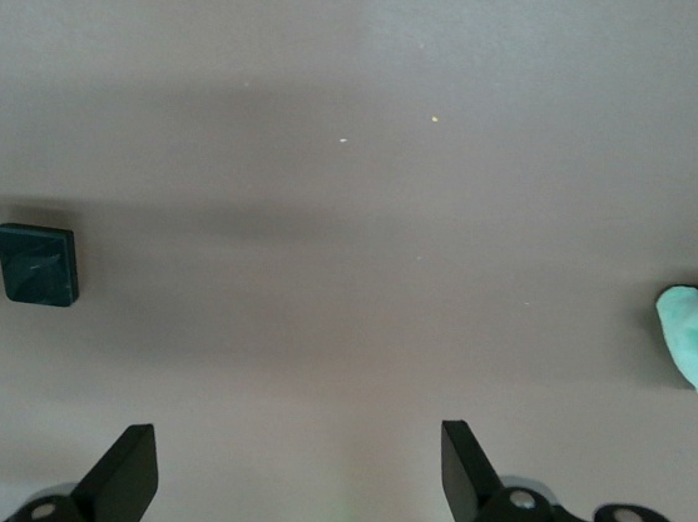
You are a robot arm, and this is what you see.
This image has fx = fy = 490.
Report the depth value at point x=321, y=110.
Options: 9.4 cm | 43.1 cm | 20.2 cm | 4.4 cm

43.1 cm

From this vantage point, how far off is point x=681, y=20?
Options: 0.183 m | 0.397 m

0.397 m

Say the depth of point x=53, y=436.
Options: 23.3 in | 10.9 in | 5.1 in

23.3 in

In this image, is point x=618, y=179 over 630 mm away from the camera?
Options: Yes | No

No

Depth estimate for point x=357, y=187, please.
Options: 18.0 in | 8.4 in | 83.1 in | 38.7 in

18.0 in

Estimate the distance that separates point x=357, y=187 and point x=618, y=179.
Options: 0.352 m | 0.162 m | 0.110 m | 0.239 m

0.239 m

